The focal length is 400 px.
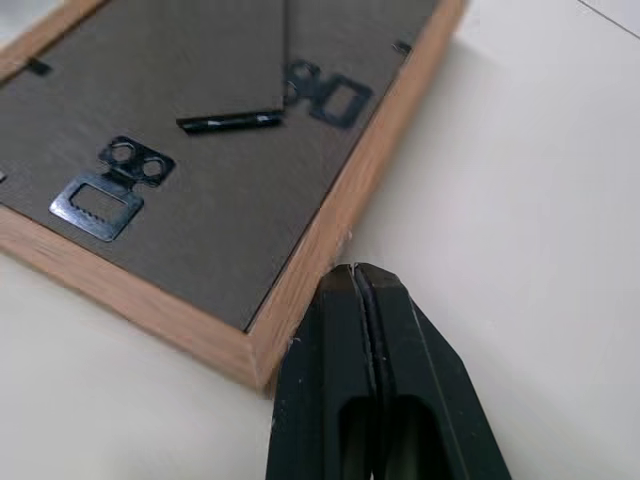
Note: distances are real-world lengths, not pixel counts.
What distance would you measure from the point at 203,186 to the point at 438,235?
0.071m

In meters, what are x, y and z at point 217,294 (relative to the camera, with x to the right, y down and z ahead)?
(-0.021, 0.012, 0.085)

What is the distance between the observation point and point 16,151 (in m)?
0.097

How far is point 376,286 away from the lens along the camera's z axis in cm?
7.4

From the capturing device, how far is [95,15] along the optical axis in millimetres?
120

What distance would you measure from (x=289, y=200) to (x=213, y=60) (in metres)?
0.051

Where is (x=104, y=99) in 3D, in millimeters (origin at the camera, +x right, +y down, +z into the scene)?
(-57, -38, 106)

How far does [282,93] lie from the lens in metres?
0.112

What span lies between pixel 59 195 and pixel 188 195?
30 millimetres

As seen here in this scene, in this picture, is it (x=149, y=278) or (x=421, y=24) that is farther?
(x=421, y=24)

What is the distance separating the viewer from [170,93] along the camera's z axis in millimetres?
108

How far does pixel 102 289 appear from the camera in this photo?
85 mm

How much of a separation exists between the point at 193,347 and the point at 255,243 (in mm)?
26

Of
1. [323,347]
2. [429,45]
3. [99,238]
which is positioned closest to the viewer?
[323,347]

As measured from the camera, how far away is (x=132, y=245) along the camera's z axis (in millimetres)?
88

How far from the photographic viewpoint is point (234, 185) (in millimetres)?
98

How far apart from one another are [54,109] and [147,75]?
26 millimetres

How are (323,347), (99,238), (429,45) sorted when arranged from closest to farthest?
(323,347) → (99,238) → (429,45)

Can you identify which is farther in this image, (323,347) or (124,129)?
(124,129)

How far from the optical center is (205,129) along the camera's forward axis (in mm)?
104

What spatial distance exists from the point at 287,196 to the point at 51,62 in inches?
3.11

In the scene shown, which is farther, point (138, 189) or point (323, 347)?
point (138, 189)

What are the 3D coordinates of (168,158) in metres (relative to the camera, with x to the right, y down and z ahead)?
(-0.037, -0.020, 0.099)
